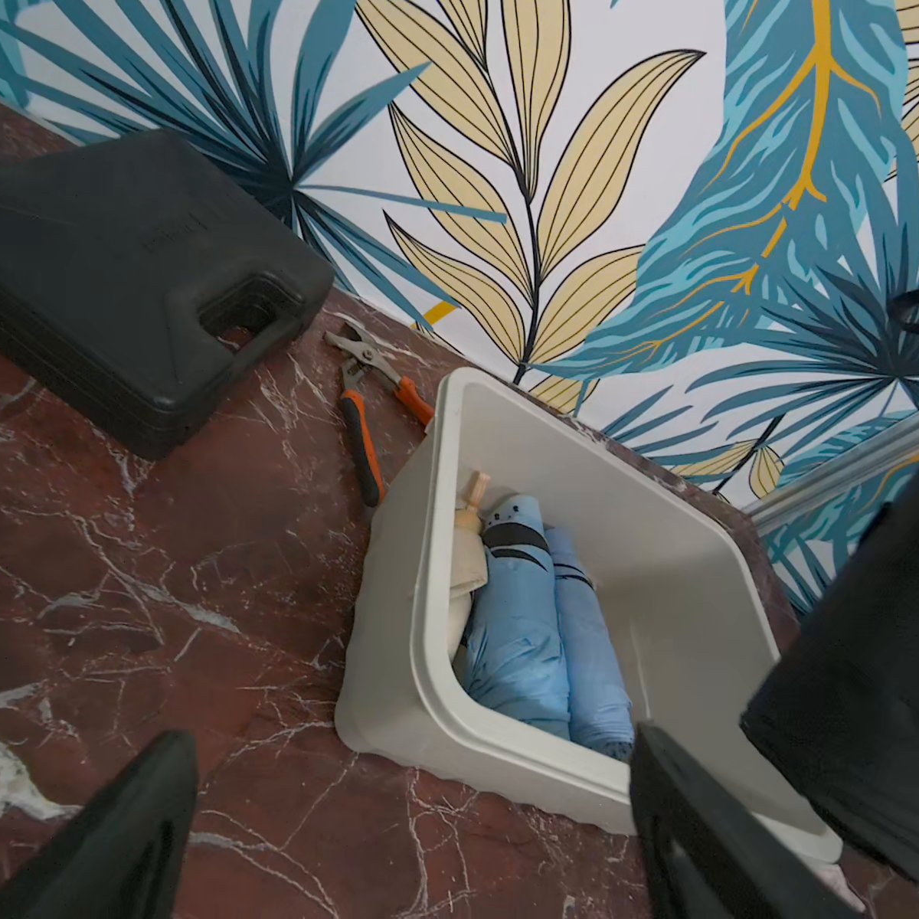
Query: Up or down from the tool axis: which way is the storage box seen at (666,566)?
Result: down
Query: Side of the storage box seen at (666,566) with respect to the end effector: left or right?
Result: right
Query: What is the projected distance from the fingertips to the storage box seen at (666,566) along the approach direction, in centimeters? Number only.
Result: 29.3
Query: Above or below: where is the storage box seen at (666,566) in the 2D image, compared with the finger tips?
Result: above
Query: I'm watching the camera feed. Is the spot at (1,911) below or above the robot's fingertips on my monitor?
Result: below
